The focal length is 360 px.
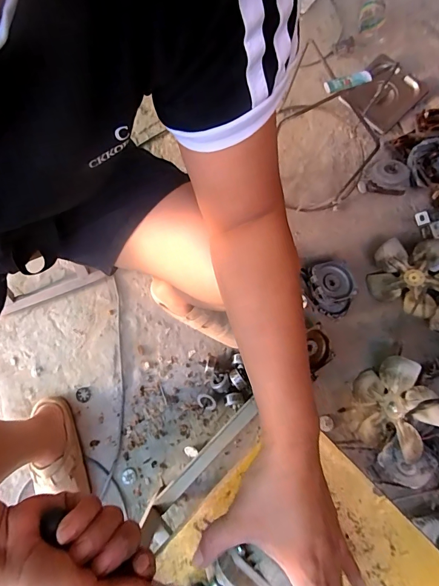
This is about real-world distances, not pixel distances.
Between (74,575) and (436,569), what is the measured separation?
32.2 cm

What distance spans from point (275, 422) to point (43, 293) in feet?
2.177

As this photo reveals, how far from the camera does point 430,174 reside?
815mm

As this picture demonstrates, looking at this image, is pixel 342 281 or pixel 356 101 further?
pixel 356 101

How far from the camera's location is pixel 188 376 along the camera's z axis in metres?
0.817

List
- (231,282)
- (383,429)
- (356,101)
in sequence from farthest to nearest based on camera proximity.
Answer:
(356,101) > (383,429) > (231,282)

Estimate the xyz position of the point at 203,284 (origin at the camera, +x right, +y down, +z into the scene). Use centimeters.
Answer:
(-2.0, -1.2, 43.7)

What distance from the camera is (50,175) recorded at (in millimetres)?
227

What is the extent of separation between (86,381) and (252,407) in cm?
36.4

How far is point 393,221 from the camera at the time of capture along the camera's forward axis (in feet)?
2.967

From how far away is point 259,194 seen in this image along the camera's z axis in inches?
12.13

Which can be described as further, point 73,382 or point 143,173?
point 73,382

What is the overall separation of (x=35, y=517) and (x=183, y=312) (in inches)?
20.35

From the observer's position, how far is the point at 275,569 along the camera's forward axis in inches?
11.87

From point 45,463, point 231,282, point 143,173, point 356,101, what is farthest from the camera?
point 356,101

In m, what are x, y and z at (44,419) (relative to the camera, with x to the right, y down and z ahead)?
(-0.340, 0.240, 0.705)

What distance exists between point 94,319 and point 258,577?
2.069ft

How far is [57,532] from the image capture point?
0.259 meters

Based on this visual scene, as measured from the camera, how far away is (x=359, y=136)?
90.9cm

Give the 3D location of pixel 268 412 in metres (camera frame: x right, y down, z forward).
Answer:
(0.038, 0.096, 0.311)

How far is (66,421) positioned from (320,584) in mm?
616

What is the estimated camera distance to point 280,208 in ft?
1.074

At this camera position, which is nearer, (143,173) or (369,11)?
(143,173)
